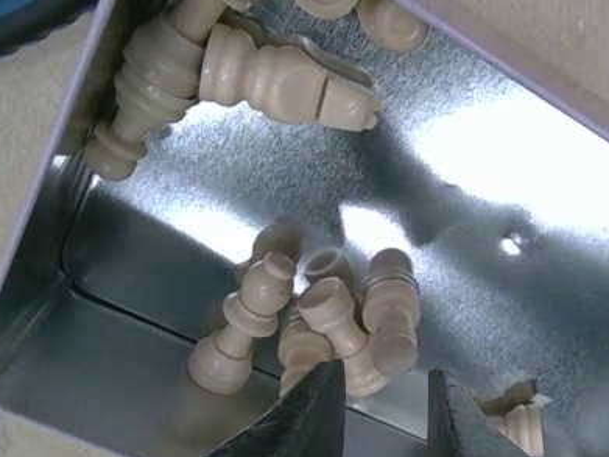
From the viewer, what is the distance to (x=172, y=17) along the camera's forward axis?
146 millimetres

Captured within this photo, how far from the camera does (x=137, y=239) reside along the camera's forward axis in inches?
7.31

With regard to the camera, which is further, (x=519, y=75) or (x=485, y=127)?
(x=485, y=127)

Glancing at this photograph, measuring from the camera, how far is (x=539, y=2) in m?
0.151

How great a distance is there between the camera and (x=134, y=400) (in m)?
0.171

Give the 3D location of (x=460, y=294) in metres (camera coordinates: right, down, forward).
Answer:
(0.044, 0.018, 0.185)

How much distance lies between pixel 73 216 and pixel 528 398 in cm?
13.9

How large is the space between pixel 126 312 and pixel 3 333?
0.041m

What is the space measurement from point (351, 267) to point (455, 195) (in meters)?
0.035

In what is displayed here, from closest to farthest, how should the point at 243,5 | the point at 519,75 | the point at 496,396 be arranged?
the point at 519,75
the point at 243,5
the point at 496,396

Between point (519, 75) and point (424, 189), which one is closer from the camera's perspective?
point (519, 75)

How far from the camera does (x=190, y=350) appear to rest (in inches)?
7.76

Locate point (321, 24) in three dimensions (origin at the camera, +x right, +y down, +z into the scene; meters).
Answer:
(0.005, -0.046, 0.156)

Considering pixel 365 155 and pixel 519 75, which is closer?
pixel 519 75

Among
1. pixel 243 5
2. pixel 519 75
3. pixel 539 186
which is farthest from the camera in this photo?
pixel 539 186

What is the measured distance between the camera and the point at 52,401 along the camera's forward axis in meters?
0.159

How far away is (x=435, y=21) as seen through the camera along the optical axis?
109 mm

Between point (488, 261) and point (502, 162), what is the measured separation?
0.095 ft

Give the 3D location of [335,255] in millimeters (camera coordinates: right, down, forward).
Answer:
(9, 7, 183)

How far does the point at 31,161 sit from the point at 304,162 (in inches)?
2.68

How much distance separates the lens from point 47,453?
0.226 m

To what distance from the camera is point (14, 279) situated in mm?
147

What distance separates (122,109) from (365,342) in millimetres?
82
